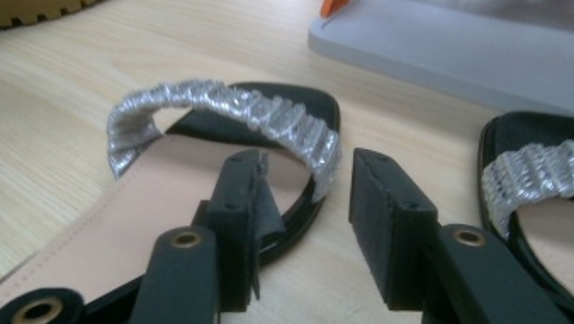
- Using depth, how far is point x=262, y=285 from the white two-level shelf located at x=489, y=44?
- about 22.5 cm
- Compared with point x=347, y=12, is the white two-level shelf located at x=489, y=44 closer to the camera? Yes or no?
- yes
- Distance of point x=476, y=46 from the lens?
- about 25.2 cm
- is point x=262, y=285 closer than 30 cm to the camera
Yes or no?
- yes
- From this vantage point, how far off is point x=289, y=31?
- about 29.5 cm
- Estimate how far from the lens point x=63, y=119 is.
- about 21.4 cm
